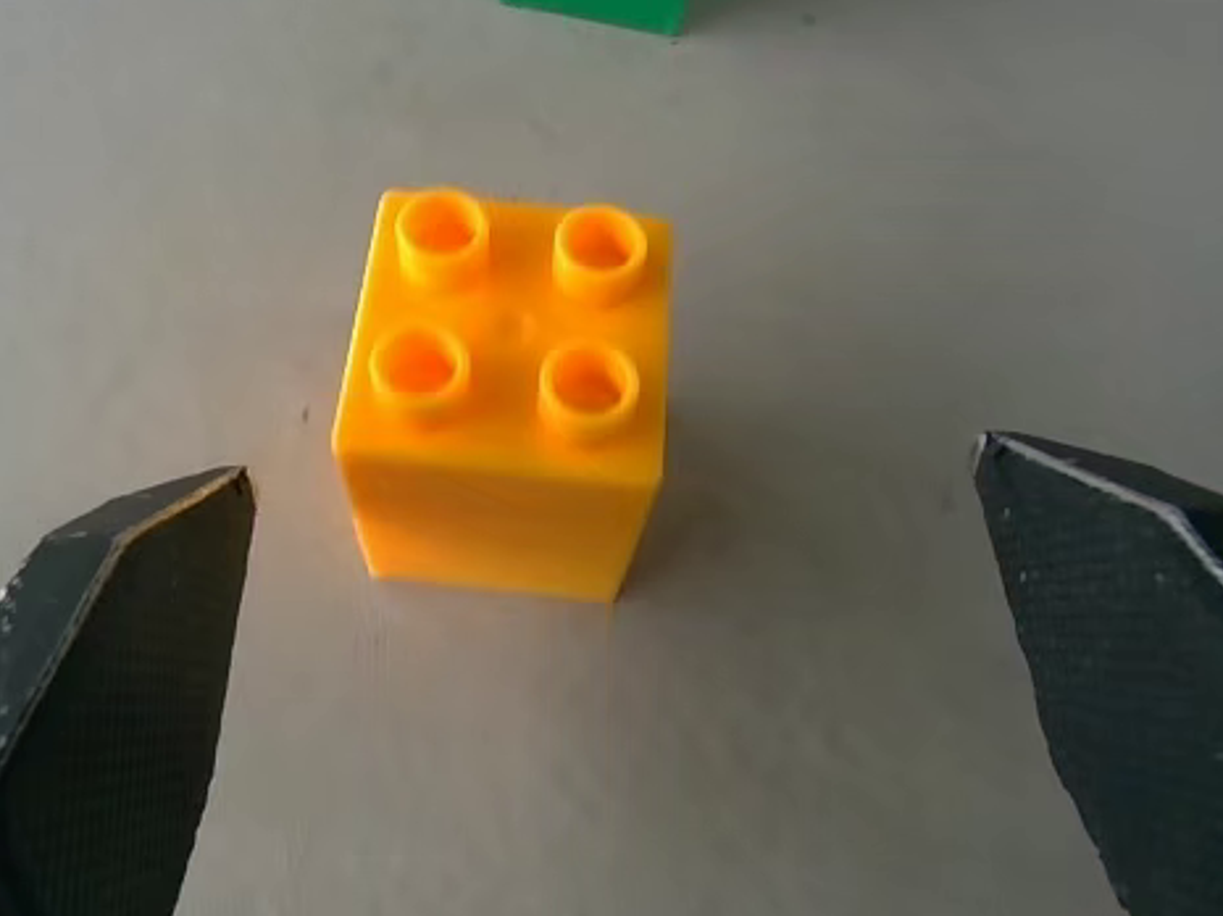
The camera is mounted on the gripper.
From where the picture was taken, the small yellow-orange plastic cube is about 10 centimetres away.
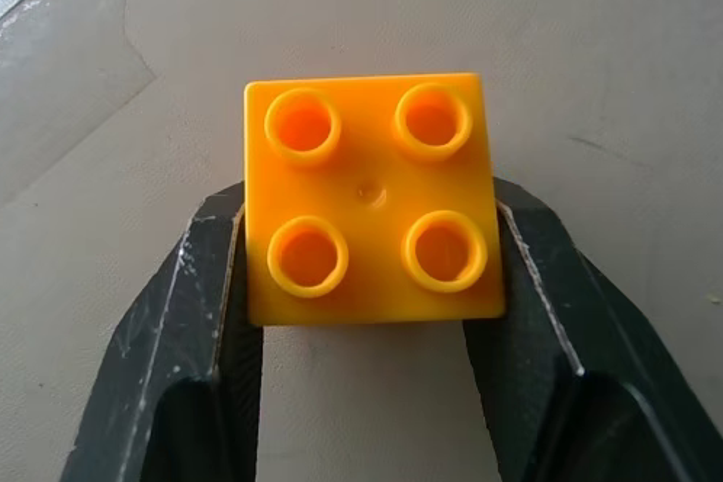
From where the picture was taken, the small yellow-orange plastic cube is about 8 centimetres away.
